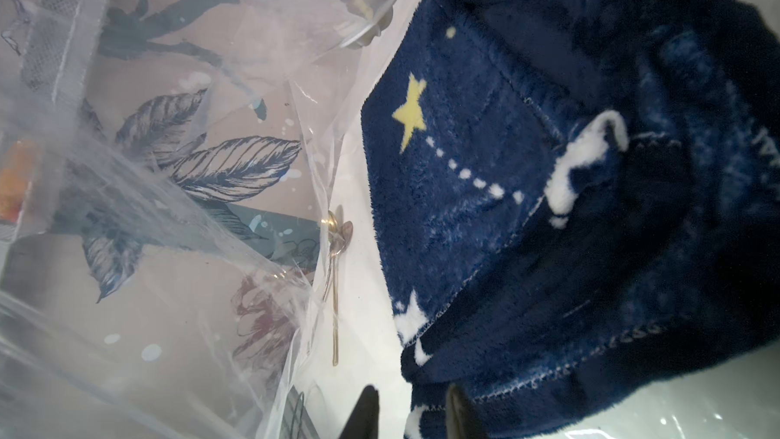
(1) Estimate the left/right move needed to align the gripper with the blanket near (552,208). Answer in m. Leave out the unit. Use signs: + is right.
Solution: 0.072
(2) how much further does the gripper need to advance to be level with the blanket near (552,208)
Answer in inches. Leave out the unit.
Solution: 3.0
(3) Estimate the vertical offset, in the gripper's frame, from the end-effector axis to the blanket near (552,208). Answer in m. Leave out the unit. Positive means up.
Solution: 0.032
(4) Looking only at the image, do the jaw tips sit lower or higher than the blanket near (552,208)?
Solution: lower
